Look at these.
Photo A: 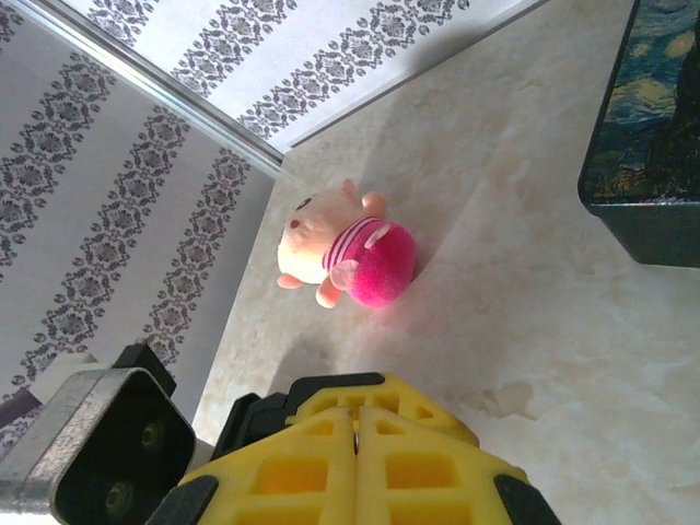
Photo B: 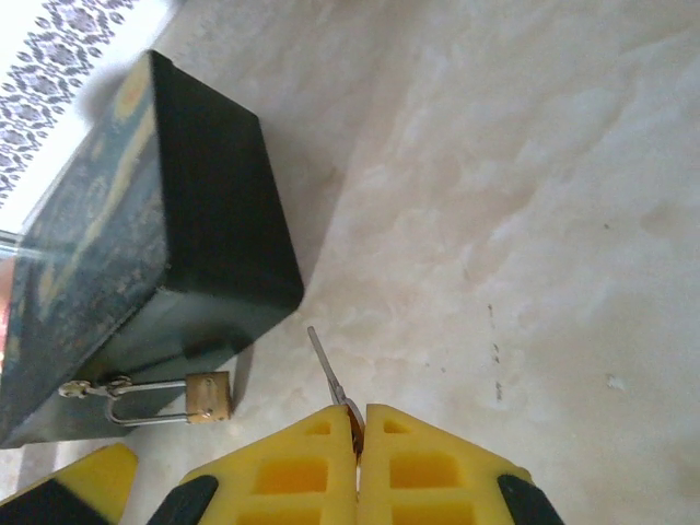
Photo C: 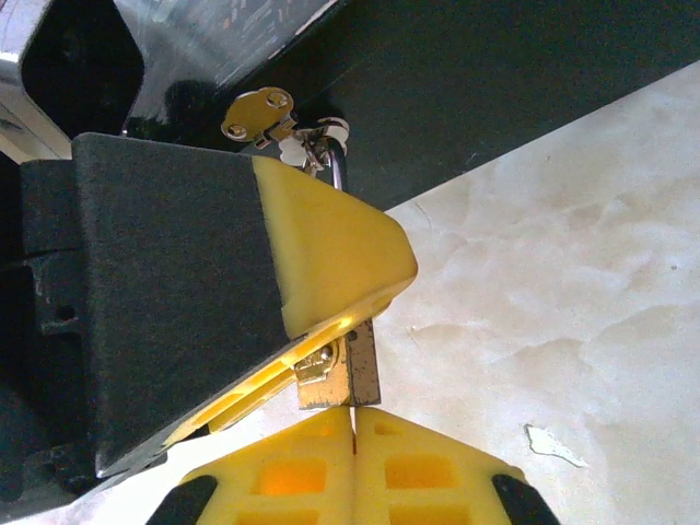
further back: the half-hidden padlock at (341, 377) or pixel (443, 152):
pixel (443, 152)
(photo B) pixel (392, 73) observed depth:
0.245 metres
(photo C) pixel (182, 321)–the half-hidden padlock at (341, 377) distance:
0.036 metres
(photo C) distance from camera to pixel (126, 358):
0.066 metres
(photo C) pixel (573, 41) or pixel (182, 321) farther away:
pixel (573, 41)
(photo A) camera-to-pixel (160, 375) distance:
0.147 metres
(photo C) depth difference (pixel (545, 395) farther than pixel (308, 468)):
0.054 metres
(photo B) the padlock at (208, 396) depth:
0.264 metres
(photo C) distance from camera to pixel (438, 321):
0.153 metres
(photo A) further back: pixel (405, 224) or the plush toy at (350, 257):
pixel (405, 224)
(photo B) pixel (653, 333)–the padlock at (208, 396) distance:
0.232 metres
